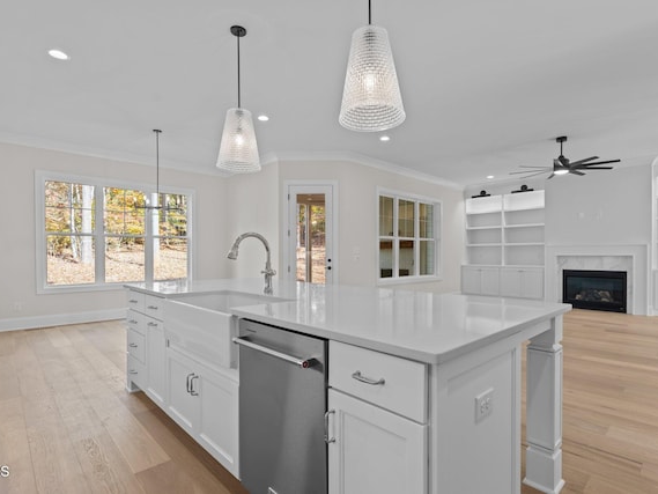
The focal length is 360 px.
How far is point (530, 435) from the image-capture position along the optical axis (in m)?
1.70

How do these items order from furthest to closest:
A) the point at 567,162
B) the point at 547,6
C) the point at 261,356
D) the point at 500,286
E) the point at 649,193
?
the point at 500,286
the point at 649,193
the point at 567,162
the point at 547,6
the point at 261,356

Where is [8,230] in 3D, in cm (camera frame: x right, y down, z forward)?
(-427, -22, 501)

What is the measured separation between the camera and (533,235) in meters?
7.79

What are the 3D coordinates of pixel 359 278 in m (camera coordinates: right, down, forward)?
(0.49, 0.51, 5.93)

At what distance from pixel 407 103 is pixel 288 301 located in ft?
9.20

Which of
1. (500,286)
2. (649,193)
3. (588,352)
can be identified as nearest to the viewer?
(588,352)

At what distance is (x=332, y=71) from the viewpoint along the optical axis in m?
3.16

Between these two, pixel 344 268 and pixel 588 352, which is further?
pixel 344 268

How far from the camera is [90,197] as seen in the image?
5706 millimetres

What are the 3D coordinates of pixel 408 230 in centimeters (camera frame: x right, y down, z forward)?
(155, -31, 701)

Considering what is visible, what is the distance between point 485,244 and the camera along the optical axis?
814cm

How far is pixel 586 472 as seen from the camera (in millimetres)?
1781

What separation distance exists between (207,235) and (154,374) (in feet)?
15.3

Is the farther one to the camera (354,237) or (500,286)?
(500,286)

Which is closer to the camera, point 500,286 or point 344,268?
point 344,268

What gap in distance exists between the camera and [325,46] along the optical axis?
278 cm

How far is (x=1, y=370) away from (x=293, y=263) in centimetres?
347

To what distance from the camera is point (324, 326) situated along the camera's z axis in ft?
4.08

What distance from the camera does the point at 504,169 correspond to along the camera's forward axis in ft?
22.5

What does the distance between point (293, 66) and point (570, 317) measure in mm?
5751

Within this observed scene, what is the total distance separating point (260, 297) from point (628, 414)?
255 cm

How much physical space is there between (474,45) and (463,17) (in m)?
0.39
